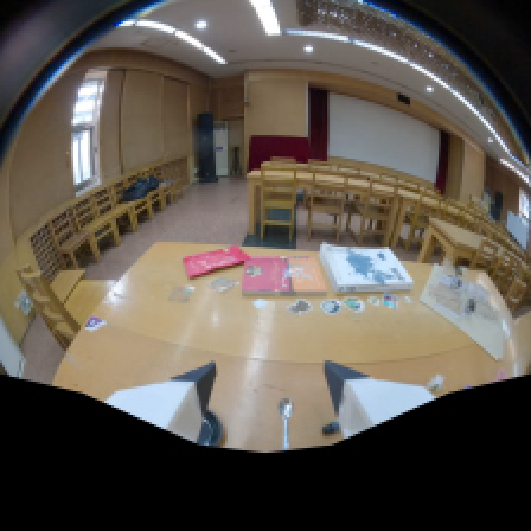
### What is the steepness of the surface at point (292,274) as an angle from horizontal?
About 2°

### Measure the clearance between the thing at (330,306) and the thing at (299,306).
About 0.025m

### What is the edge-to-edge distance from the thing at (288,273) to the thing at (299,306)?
About 0.025m

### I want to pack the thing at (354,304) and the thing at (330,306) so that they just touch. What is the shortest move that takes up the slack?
About 0.012m

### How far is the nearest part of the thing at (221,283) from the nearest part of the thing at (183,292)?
About 0.048m

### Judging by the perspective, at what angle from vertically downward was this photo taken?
About 56°

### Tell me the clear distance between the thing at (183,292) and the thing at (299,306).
About 0.268m

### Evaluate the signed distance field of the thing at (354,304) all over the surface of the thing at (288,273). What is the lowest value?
About 0.055m

